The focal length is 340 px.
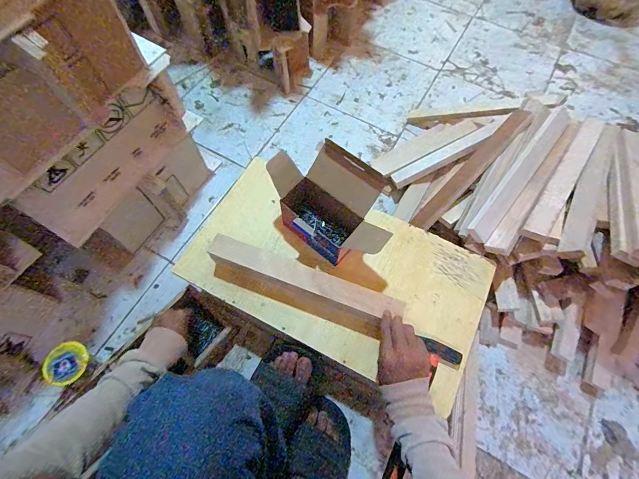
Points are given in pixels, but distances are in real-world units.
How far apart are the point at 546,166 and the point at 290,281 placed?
543 mm

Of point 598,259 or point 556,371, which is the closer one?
point 598,259

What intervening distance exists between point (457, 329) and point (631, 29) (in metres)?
1.279

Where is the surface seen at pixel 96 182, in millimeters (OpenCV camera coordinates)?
(-419, -106, 640)

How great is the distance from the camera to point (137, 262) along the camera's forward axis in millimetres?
765

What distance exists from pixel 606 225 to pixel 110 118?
86.7 cm

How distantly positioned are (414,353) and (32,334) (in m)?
0.721

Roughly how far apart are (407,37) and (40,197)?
1.061 m

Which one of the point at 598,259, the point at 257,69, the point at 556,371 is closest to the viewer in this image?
the point at 598,259

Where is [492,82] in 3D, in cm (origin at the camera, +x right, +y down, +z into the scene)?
(51.1, -46.4, 100.6)

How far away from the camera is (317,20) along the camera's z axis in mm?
937

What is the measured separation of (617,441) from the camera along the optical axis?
2.065 ft

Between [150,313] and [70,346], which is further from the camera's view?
[150,313]

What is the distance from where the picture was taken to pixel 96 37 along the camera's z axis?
49.7cm

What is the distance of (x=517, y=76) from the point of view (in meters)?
1.016

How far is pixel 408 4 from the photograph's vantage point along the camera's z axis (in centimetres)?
114.0

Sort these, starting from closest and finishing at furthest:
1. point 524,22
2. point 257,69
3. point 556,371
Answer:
point 556,371, point 257,69, point 524,22

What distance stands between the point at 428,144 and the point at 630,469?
2.439 ft

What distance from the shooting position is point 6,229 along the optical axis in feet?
1.800

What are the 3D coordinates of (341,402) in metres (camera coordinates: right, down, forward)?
(0.042, 0.313, 0.652)

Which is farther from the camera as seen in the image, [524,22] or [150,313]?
[524,22]

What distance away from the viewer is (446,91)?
3.250 feet

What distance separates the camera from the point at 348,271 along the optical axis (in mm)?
632
